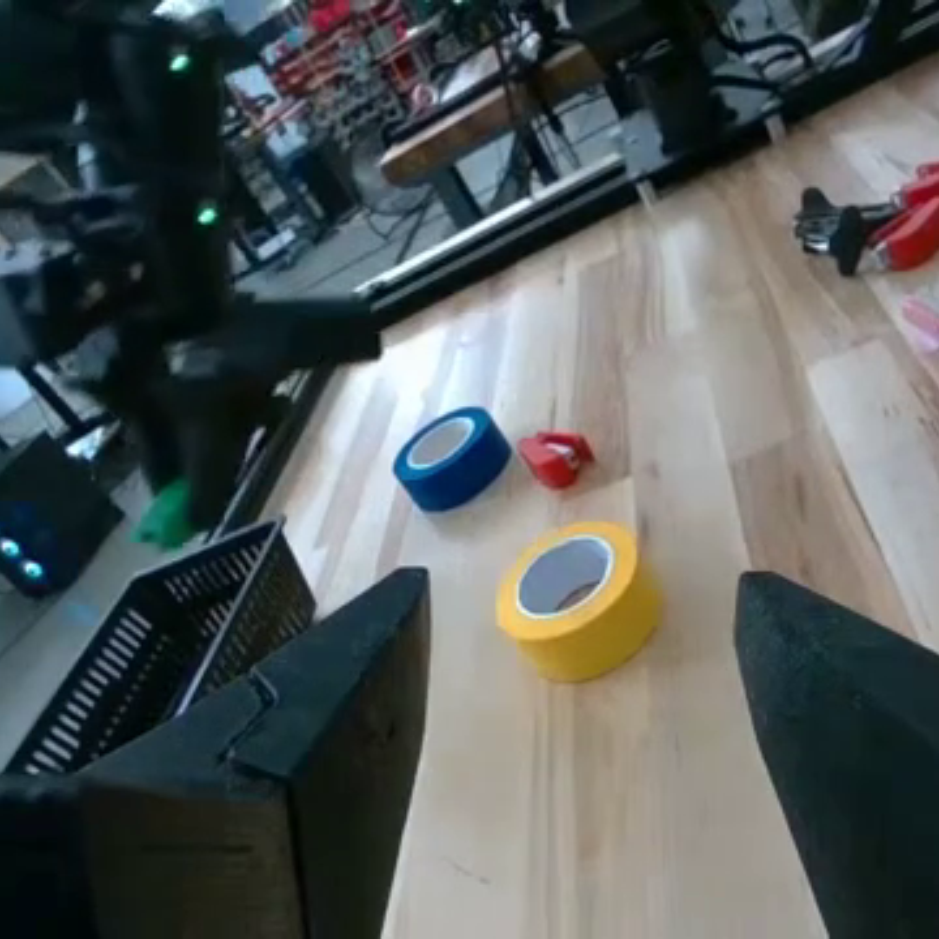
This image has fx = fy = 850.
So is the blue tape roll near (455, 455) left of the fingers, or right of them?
To line up with the blue tape roll near (455, 455), the gripper must shift left.
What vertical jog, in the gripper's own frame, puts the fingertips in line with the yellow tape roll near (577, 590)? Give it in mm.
The up/down offset of the yellow tape roll near (577, 590) from the tool axis, in the gripper's own frame, is 94 mm down.
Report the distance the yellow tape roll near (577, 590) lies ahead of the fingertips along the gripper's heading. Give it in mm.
The forward offset of the yellow tape roll near (577, 590) from the gripper's fingertips along the gripper's pointing direction is 190 mm.
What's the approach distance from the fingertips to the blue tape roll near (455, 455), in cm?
The blue tape roll near (455, 455) lies ahead of the gripper tips, along the gripper axis, by 33 cm.
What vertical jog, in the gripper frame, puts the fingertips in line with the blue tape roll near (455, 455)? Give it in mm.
In gripper coordinates, the vertical correction needed to align with the blue tape roll near (455, 455) is 86 mm down.
